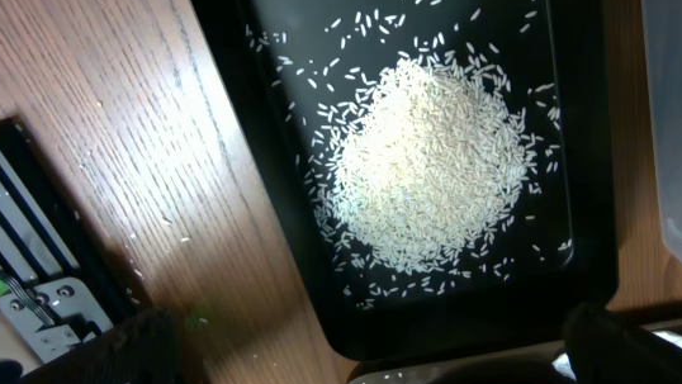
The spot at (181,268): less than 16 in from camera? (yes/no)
Yes
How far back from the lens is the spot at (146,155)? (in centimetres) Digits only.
27.7
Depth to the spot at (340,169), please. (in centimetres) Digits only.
26.6
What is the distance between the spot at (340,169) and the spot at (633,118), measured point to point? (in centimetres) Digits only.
18.4
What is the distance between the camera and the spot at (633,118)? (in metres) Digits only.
0.239
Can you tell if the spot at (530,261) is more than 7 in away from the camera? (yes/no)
Yes
